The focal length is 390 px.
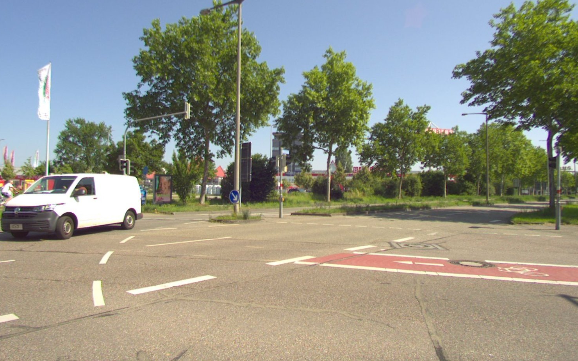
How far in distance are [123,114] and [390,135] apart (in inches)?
1296

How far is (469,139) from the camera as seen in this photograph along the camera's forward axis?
70654 mm

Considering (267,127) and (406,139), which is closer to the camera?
(267,127)

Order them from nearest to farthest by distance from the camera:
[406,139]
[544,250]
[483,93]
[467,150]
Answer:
1. [544,250]
2. [483,93]
3. [406,139]
4. [467,150]

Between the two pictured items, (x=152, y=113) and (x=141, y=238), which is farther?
(x=152, y=113)

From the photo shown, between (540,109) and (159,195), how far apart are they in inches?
903

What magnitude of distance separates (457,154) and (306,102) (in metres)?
32.4

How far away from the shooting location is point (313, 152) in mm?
38705

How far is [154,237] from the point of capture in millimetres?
12607

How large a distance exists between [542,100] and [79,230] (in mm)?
21793

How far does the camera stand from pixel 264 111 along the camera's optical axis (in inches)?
1033

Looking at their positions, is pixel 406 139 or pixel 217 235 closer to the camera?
pixel 217 235

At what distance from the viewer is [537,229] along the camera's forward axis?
19.6 meters

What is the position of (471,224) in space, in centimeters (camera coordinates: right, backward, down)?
(948, -2130, 225)

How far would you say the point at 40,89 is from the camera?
105 feet

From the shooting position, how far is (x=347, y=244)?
40.3 feet

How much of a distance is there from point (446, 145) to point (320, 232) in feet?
158

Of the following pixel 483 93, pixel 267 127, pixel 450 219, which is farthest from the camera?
pixel 267 127

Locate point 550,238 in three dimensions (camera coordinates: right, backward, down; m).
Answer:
(10.04, -16.00, 2.18)

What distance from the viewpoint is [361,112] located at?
3605 centimetres

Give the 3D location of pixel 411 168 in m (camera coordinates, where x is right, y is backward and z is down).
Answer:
(15.58, -51.63, -1.52)

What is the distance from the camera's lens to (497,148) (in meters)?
69.7

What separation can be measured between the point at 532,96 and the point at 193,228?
18.2 m
